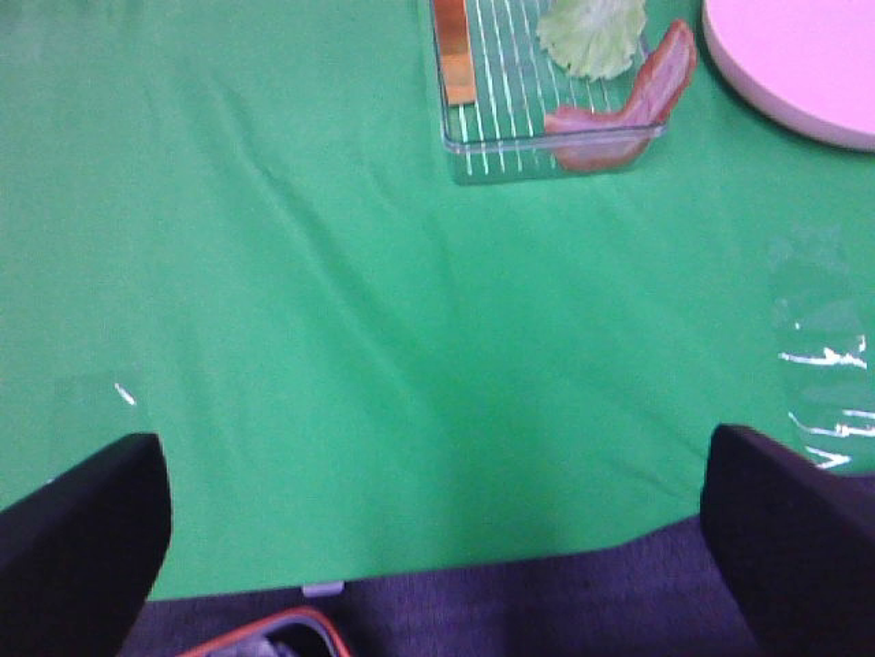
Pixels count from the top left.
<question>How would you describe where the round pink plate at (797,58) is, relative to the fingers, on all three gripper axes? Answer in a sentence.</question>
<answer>It needs 24.3 cm right, 6.1 cm up and 36.7 cm forward.</answer>
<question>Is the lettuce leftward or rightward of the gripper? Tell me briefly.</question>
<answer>Confirmed: right.</answer>
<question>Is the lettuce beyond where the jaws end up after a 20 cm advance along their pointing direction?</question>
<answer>yes</answer>
